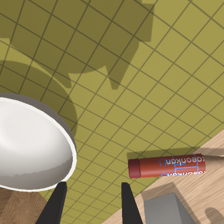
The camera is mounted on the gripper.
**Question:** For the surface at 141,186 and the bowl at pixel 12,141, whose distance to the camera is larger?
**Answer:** the surface at 141,186

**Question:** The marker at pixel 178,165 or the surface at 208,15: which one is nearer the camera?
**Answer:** the surface at 208,15

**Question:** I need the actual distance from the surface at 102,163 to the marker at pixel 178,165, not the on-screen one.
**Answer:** approx. 2.9 inches

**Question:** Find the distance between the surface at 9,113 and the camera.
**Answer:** approx. 6.6 inches

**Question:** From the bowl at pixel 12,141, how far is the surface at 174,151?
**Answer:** approx. 5.9 inches

